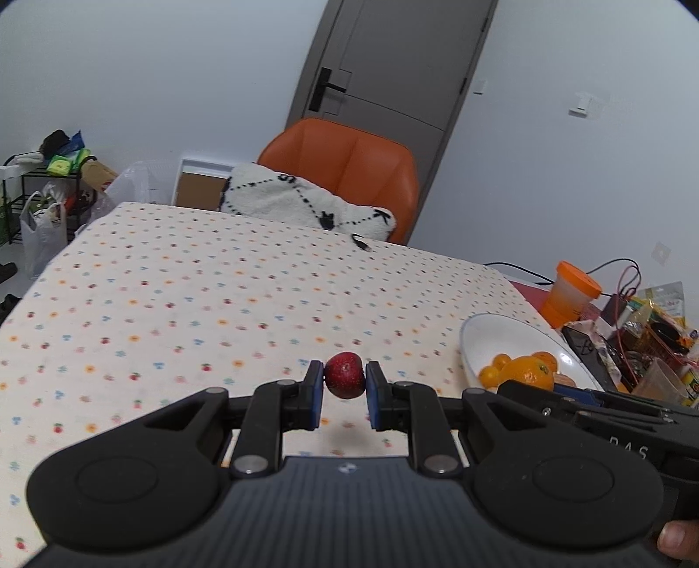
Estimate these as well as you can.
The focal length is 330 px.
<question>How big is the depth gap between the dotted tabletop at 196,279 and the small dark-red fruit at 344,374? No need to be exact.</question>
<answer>by 6 in</answer>
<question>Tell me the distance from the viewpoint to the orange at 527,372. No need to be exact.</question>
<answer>I'd estimate 7 in.</answer>
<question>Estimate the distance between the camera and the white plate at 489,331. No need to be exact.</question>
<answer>14 in.</answer>
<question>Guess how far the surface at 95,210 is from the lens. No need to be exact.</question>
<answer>It's about 49 in away.</answer>
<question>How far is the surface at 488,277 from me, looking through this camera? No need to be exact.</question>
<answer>Close to 23 in.</answer>
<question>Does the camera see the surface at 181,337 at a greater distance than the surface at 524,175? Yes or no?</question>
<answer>No</answer>
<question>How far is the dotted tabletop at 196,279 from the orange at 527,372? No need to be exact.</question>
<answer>About 12 in.</answer>
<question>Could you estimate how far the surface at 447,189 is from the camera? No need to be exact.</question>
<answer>Maybe 65 in.</answer>
